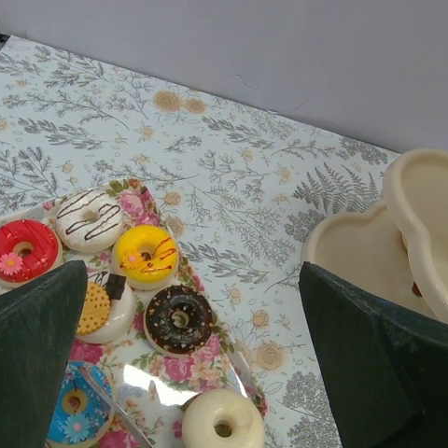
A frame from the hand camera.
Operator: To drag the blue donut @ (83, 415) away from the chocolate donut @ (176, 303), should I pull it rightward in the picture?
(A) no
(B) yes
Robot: (A) no
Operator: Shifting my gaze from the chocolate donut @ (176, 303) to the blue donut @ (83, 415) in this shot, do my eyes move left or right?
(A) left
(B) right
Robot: (A) left
